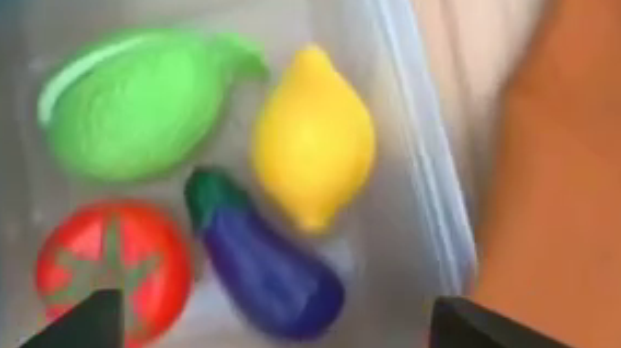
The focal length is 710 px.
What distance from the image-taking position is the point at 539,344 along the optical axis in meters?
0.09

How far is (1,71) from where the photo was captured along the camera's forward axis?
274 millimetres

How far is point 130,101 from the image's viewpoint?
0.769 feet

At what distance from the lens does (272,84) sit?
0.28 m

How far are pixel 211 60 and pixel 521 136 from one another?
110mm

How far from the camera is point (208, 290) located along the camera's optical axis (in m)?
0.28

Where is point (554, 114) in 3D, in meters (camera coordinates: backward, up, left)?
(-0.268, 0.021, -0.085)

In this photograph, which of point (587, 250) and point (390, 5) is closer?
point (390, 5)

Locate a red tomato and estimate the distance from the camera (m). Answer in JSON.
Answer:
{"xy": [114, 272], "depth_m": 0.229}

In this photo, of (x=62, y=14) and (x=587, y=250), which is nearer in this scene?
(x=587, y=250)

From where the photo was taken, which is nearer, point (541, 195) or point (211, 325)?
point (541, 195)

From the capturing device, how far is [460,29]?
28.5cm

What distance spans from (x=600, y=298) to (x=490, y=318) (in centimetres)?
15.0

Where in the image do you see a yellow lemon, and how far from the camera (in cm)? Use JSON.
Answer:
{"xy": [313, 138], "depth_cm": 23.6}

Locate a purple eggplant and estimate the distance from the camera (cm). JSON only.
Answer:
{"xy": [270, 270], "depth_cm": 24.7}

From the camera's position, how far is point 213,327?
279mm

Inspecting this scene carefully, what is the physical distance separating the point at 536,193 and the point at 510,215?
0.052ft

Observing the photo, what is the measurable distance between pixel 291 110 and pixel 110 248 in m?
0.08

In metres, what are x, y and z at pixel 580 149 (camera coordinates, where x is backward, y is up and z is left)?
(-0.261, 0.008, -0.092)

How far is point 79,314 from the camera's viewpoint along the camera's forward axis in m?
0.09
